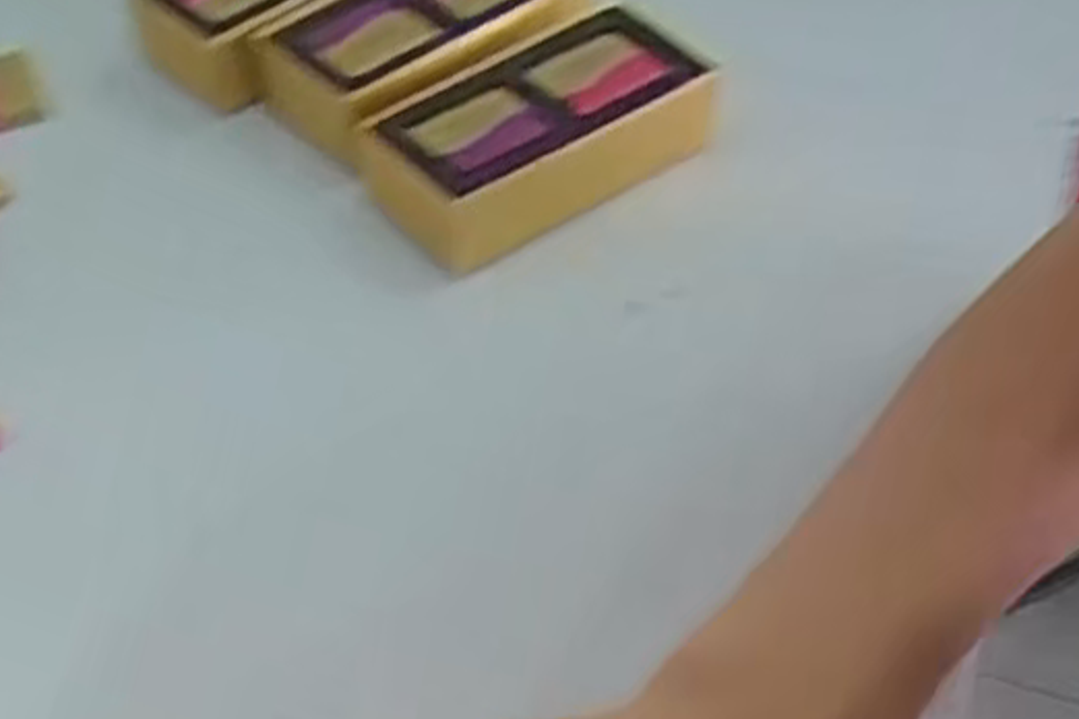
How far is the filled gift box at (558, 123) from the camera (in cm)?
48.4
